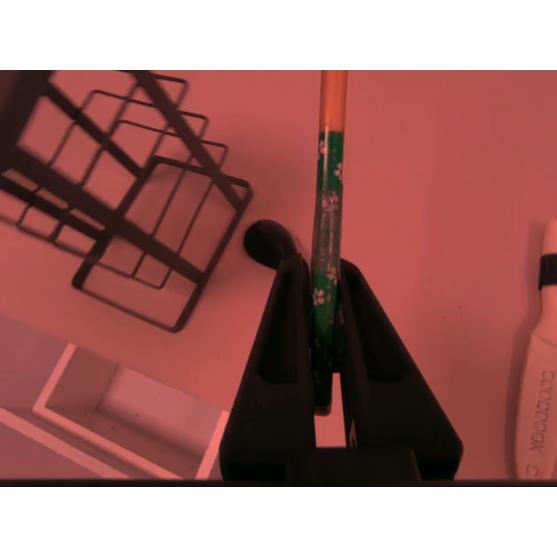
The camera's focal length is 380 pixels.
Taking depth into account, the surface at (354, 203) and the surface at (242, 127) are one hundred forty-six millimetres apart.
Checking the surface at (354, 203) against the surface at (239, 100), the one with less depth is the surface at (354, 203).
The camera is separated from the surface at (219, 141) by three hundred eighty millimetres.
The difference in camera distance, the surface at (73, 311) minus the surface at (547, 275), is sixty-eight millimetres.
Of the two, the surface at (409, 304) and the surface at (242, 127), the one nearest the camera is the surface at (409, 304).
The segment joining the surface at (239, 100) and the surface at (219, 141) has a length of fifty-six millimetres.
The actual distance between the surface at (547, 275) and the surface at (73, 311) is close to three hundred eighty-nine millimetres.
